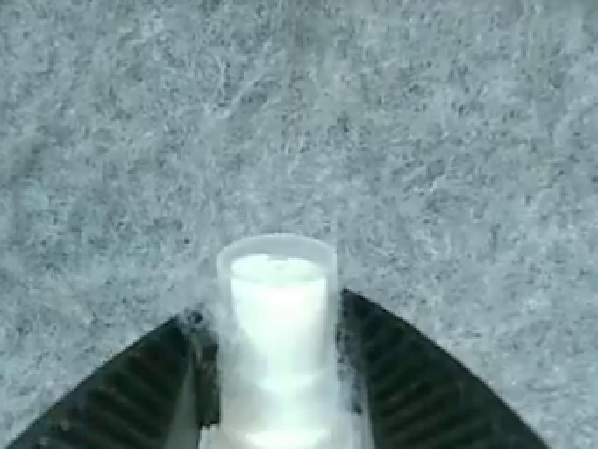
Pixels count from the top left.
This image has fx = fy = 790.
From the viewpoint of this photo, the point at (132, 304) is 18.7 centimeters away.
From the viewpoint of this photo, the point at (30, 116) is 18.1 centimeters away.
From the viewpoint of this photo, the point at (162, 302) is 18.7 centimeters away.
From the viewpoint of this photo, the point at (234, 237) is 18.3 centimeters away.
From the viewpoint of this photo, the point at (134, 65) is 17.8 centimeters away.
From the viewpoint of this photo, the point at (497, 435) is 9.7 centimeters away.
